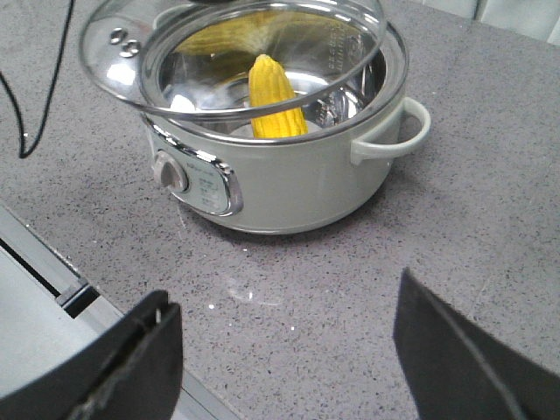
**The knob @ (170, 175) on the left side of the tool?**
yes

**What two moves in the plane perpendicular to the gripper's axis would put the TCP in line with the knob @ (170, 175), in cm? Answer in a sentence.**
To line the gripper up with the knob @ (170, 175) in its own frame, it should move 9.5 cm to the left and 3.7 cm down.

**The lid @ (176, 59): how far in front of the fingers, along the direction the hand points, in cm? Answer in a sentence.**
The along-axis distance from the fingertips to the lid @ (176, 59) works out to 33.9 cm.

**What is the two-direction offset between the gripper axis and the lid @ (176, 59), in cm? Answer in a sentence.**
Aiming the tool tip at the lid @ (176, 59) without moving forward requires 10.3 cm to the left and 5.2 cm up.

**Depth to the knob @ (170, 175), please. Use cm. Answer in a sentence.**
The distance from the camera to the knob @ (170, 175) is 36.3 cm.

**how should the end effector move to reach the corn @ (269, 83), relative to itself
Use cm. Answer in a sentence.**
The fingertips will meet the corn @ (269, 83) after a gripper-frame move of 1.4 cm to the left, 2.9 cm up and 34.3 cm forward.

